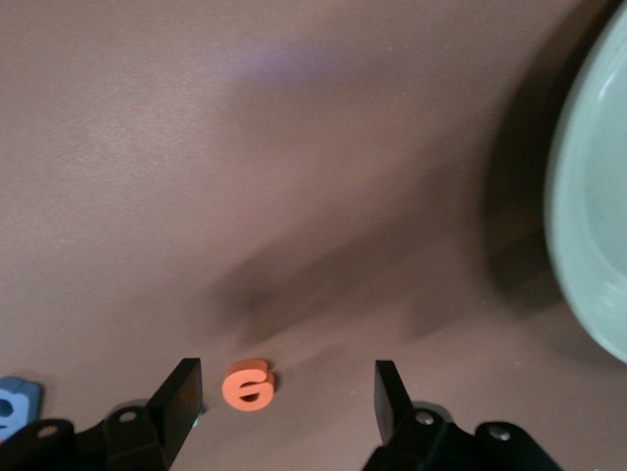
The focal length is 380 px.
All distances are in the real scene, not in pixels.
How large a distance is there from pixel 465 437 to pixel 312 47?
0.464ft

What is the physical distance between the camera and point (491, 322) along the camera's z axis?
18.5cm

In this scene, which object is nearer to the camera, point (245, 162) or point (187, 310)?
point (245, 162)

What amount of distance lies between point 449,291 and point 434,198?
0.047 m

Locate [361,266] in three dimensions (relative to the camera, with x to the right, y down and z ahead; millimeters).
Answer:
(21, 13, 174)

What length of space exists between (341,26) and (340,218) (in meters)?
0.075

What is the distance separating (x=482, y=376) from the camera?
196 millimetres

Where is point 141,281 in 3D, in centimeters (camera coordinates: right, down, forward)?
(-8.1, 2.0, 17.5)

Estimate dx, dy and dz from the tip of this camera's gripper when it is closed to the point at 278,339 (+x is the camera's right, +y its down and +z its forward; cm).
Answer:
(-0.8, -1.0, 2.3)

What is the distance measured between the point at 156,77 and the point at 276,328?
4.76 inches

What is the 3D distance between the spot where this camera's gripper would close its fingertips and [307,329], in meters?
0.027

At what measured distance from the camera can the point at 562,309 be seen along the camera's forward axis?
183 mm

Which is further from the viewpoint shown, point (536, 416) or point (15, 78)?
point (536, 416)

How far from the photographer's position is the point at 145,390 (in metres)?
0.196

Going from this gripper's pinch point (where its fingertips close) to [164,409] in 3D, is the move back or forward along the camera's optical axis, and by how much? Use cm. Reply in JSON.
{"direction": "back", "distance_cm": 4.7}

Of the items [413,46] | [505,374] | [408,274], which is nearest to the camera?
[413,46]

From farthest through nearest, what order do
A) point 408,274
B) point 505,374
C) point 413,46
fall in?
1. point 505,374
2. point 408,274
3. point 413,46

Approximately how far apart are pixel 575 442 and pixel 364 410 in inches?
4.87

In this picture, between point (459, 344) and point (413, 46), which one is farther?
point (459, 344)

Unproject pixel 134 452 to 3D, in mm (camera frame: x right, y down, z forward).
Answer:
(-44, 52, 91)

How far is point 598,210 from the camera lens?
0.157 meters

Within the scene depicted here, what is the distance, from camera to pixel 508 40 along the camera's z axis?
0.468 ft

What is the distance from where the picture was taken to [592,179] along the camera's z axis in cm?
15.2

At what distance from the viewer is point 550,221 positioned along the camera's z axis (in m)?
0.138

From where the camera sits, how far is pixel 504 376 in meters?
0.197

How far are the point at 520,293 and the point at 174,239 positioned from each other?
163 millimetres

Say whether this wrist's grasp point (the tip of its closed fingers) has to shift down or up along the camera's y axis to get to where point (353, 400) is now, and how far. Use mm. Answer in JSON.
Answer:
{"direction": "down", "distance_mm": 27}
